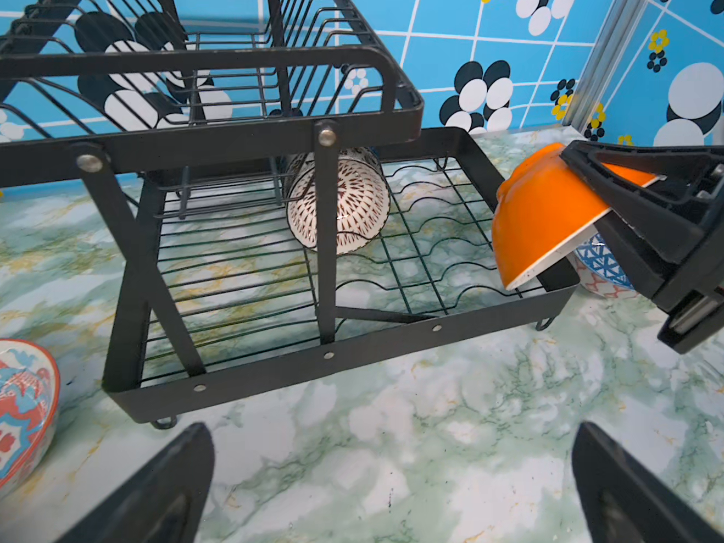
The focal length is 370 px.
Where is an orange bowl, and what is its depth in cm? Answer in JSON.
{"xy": [549, 209], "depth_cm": 20.6}
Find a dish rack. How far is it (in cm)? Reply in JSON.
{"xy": [205, 223], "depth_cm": 46.1}
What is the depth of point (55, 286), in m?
0.382
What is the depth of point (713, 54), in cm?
54.2
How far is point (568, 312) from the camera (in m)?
0.424
